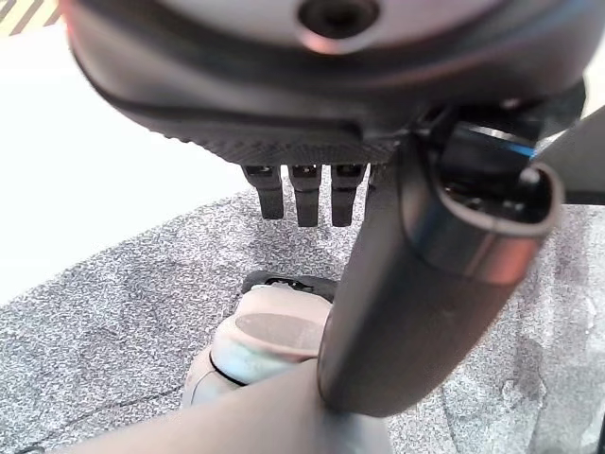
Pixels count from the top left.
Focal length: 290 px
Which lies at a shorter distance from the camera: pixel [441, 162] or pixel [177, 367]?
=> pixel [441, 162]
Which lies at a shorter distance from the camera: pixel [590, 226] or pixel [500, 118]?
=> pixel [500, 118]
Which lies at a shorter distance from the camera: pixel [396, 275] or pixel [466, 386]?
=> pixel [396, 275]
distance camera pixel [497, 245]
Measure in inches.
=> approx. 2.5 inches
